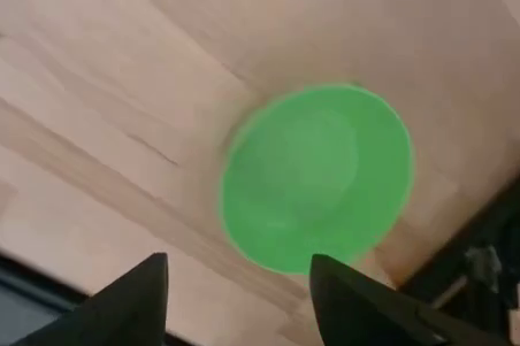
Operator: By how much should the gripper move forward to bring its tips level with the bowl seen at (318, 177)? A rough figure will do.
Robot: I'd say 0.15 m.
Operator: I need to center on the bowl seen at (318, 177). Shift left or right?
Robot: right
